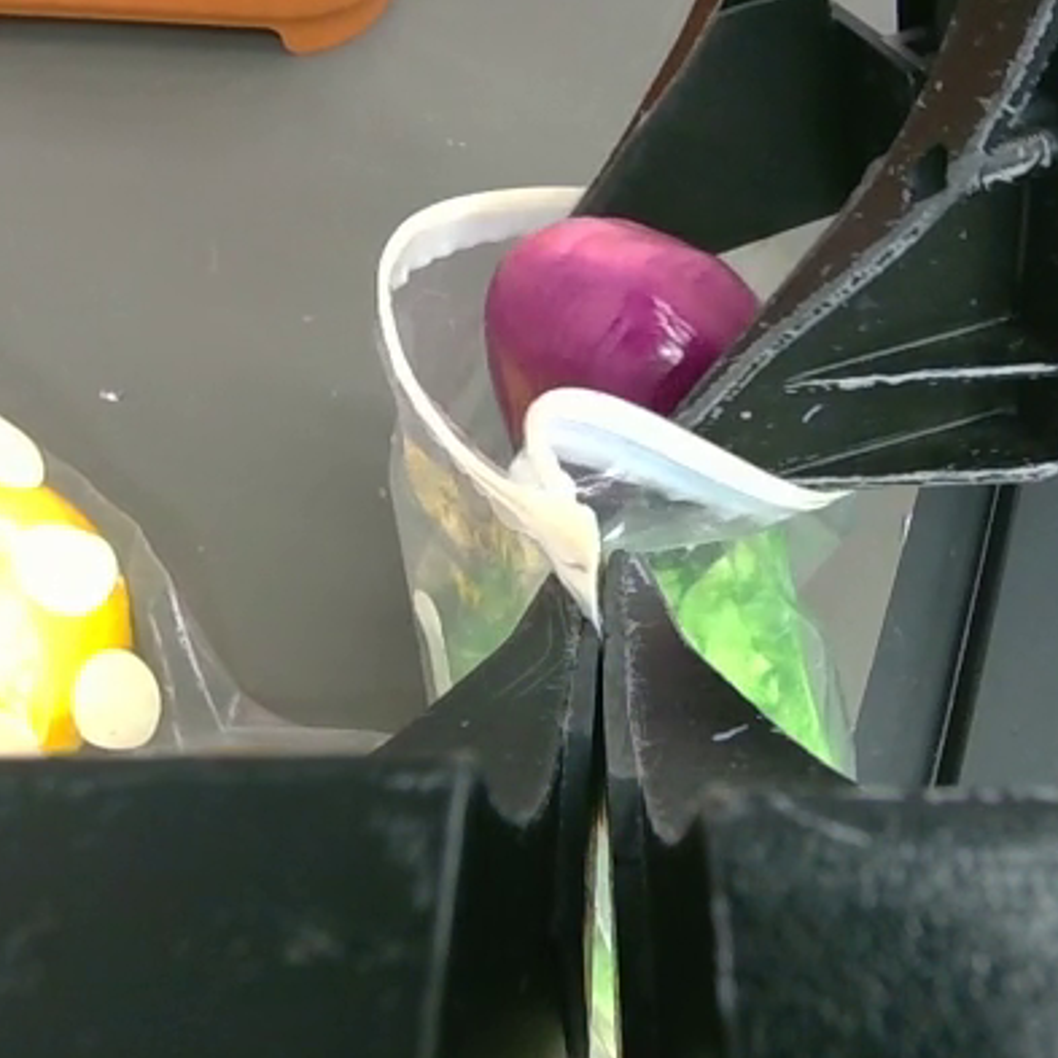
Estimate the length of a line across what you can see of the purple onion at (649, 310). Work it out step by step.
True size ~ 5.5 cm
Edge pixels: (484, 340), (752, 292)
Size in the image = sqrt((752 - 484)**2 + (340 - 292)**2) = 272 px
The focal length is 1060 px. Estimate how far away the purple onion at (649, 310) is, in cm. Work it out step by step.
Depth = focal length * true size / size in the image = 1060 * 5.5 / 272 = 21.4 cm
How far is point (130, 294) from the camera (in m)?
0.405
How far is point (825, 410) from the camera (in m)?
0.186
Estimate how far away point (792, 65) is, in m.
0.244
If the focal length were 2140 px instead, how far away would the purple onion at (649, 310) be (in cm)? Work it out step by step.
Depth = focal length * true size / size in the image = 2140 * 5.5 / 272 = 43.3 cm
